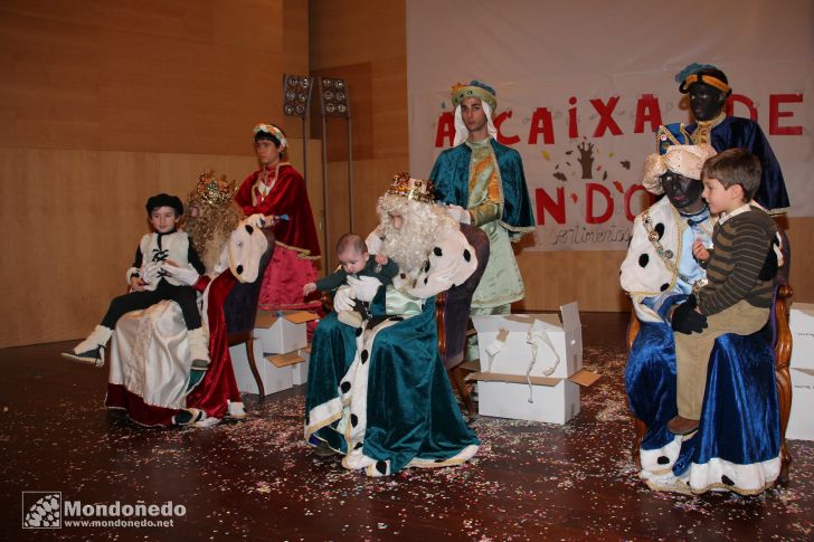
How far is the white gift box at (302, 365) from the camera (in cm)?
531.2
